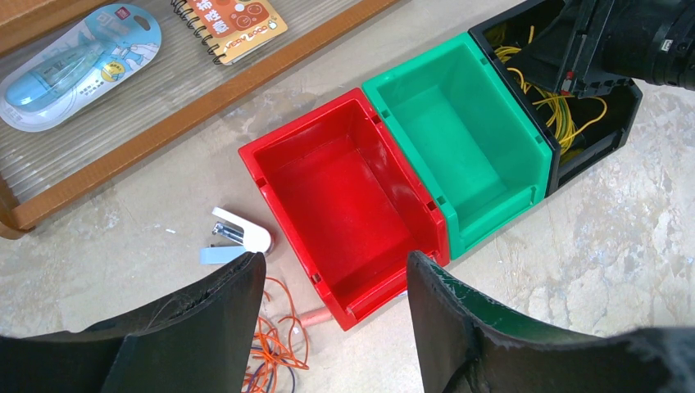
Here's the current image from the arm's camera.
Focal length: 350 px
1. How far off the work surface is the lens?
The camera is at 0.362 m.
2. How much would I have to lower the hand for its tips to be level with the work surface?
The tips are 0.212 m up.
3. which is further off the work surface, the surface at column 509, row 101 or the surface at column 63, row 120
The surface at column 509, row 101 is higher.
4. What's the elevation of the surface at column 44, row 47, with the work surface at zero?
Its height is 0.016 m.
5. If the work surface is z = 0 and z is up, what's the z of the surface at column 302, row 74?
It's 0.000 m up.
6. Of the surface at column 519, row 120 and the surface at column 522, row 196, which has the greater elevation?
The surface at column 519, row 120 is higher.
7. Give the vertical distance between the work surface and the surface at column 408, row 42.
It's 0.000 m up.
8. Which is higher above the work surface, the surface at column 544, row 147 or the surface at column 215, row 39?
The surface at column 544, row 147 is higher.
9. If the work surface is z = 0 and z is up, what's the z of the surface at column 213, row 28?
It's 0.029 m up.
